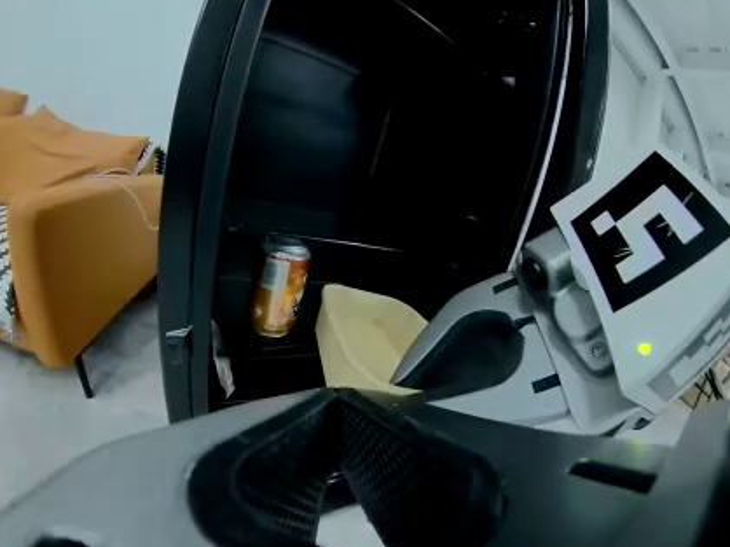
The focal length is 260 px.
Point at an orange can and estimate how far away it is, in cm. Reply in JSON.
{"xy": [282, 285], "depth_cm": 29.4}
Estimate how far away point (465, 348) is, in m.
0.15
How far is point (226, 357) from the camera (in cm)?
26.8
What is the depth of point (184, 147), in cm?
12.2
